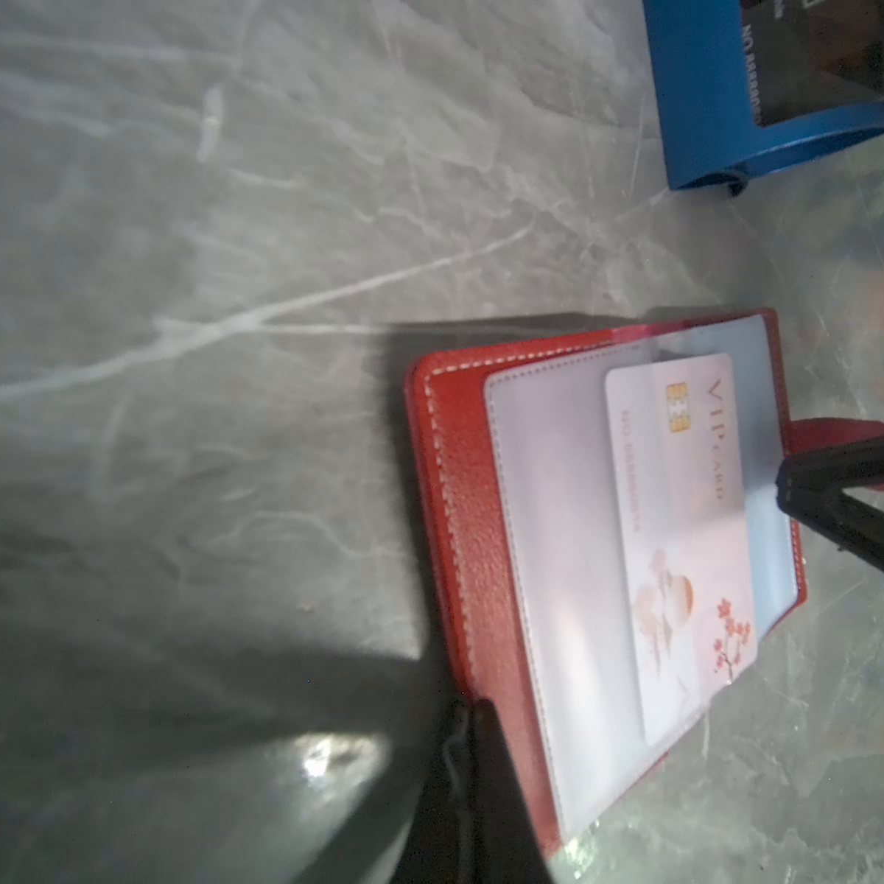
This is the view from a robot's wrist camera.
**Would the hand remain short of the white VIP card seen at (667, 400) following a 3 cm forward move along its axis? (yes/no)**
yes

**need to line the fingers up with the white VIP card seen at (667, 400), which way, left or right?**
right

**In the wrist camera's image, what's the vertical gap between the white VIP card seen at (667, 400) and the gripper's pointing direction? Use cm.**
up 4.0

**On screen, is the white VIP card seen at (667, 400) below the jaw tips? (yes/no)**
no

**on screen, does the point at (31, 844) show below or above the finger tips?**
below

